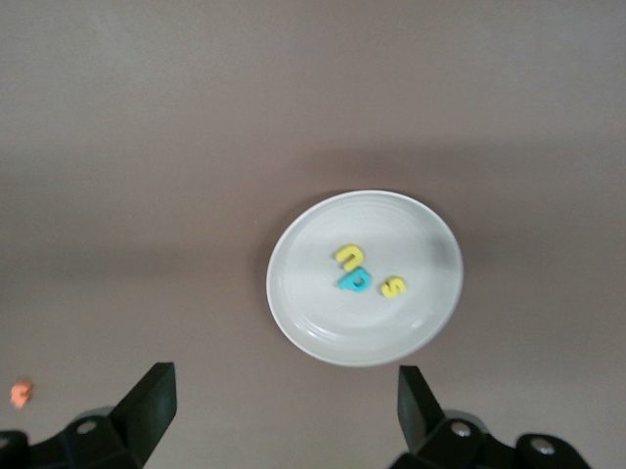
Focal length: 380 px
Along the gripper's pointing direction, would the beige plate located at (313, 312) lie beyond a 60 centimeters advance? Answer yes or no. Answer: No.
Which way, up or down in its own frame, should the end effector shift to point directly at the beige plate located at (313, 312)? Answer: Down.
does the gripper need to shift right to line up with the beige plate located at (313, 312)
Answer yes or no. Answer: Yes.
